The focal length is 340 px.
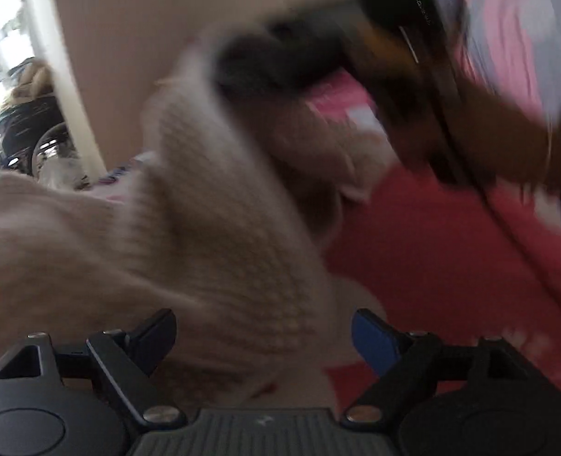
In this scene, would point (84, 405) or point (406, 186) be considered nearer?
point (84, 405)

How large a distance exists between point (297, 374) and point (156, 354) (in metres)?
0.129

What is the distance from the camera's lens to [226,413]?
0.197ft

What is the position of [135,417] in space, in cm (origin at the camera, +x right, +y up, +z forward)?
(-2.9, -3.8, 5.7)

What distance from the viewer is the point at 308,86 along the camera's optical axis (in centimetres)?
18.9

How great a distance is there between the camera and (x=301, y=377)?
0.214m

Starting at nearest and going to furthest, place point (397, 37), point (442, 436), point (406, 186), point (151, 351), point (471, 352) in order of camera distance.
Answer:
1. point (442, 436)
2. point (471, 352)
3. point (151, 351)
4. point (397, 37)
5. point (406, 186)

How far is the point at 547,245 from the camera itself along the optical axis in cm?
27.1

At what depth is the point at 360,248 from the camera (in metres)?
0.321

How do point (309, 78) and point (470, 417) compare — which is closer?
point (470, 417)

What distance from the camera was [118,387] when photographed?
6.6 cm

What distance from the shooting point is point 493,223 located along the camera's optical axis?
0.313 m

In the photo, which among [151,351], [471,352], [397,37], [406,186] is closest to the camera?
[471,352]

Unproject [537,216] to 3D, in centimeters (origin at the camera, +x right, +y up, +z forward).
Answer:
(29.1, 1.3, 31.0)

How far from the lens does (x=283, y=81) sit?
0.613ft

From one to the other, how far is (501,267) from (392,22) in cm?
22.4

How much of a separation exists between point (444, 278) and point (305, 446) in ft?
0.830

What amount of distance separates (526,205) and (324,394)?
1.049 ft

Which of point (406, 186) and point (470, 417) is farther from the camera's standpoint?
point (406, 186)

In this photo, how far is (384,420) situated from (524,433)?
0.030m

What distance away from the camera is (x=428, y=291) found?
259 millimetres

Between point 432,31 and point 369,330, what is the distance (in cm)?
16.0

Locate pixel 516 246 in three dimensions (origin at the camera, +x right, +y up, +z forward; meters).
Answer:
(0.230, -0.017, 0.278)
